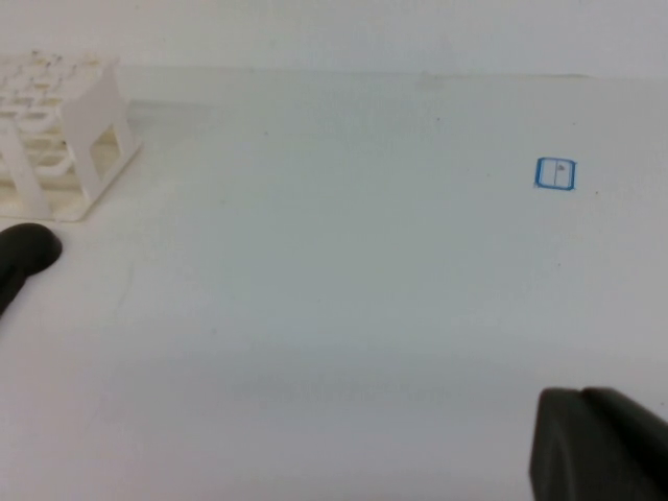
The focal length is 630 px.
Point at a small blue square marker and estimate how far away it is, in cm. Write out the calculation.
Pixel: (555, 172)
Endpoints: (537, 171), (574, 175)
Size in the image = sqrt((574 - 537)**2 + (175 - 171)**2) = 37 px
Actual size ~ 2.5 cm
Distance from the camera = focal length * actual size / size in the image = 630 * 2.5 / 37 = 42.6 cm
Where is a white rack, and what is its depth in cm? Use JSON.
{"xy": [68, 141], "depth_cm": 40.3}
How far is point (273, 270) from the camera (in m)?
0.386
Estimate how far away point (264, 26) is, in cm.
57.3
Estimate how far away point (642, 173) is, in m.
0.452
